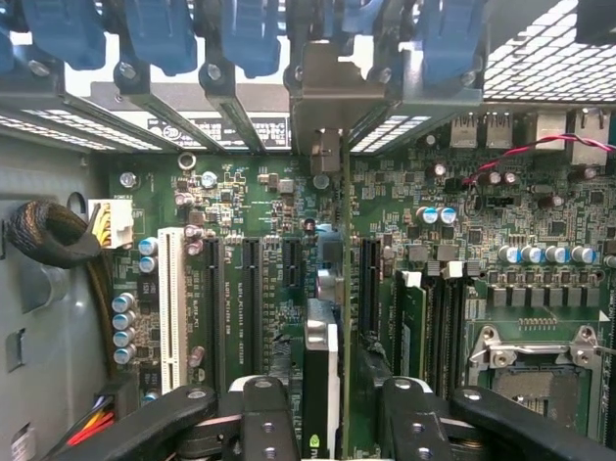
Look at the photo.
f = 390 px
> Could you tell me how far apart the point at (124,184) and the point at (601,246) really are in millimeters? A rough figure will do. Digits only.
259
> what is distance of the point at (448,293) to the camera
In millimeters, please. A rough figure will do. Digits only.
204
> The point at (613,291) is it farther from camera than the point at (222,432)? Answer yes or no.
yes
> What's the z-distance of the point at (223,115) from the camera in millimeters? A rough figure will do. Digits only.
117
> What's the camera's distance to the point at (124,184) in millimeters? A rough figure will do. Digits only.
198
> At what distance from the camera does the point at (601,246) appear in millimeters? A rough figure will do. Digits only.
210
